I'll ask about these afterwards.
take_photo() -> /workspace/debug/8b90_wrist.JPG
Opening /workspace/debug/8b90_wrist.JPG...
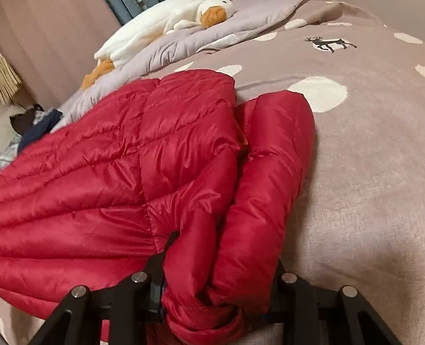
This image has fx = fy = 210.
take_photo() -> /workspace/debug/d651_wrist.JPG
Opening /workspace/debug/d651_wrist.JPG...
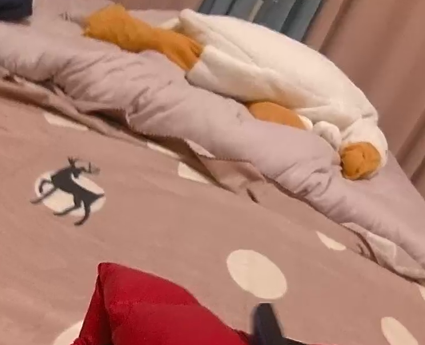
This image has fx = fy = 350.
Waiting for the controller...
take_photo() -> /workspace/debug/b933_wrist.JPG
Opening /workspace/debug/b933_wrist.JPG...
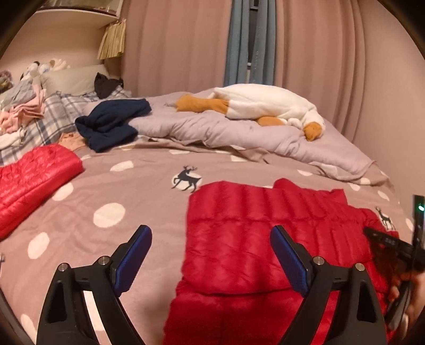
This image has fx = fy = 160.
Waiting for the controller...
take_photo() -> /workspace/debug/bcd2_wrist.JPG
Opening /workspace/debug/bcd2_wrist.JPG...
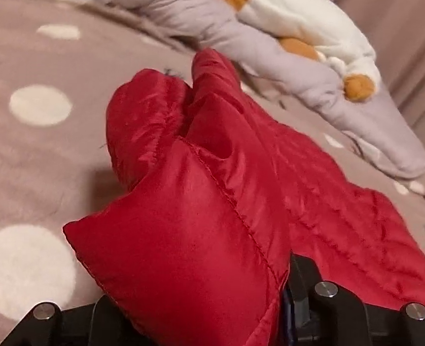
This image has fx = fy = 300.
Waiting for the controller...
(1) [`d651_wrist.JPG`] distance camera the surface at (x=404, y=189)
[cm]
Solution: 85.5 cm
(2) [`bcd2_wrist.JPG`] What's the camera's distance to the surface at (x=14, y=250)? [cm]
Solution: 17.4 cm
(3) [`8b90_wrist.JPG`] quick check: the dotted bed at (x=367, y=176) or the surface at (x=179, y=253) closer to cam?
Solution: the surface at (x=179, y=253)
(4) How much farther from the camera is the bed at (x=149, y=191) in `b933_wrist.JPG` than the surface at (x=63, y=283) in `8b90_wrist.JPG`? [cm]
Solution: 24.6 cm
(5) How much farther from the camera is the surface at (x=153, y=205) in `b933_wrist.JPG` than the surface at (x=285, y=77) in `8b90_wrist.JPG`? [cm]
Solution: 7.4 cm
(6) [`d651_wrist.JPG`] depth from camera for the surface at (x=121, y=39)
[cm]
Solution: 68.3 cm
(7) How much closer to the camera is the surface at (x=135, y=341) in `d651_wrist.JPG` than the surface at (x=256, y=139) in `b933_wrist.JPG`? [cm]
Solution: 39.8 cm
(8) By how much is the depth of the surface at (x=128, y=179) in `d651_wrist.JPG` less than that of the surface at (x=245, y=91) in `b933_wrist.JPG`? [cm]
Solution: 24.9 cm
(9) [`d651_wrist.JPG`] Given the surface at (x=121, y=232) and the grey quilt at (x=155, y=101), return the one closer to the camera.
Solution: the surface at (x=121, y=232)
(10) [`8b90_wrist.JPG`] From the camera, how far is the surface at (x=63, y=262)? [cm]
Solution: 10.2 cm
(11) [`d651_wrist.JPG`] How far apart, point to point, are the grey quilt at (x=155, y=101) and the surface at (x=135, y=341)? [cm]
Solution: 43.3 cm
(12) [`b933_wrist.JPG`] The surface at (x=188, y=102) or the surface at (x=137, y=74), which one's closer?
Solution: the surface at (x=188, y=102)
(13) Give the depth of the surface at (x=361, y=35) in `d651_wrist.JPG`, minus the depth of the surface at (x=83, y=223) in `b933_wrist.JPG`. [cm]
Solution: 96.0 cm
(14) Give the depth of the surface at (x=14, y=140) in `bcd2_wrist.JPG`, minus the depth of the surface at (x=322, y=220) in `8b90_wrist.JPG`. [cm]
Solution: 12.9 cm
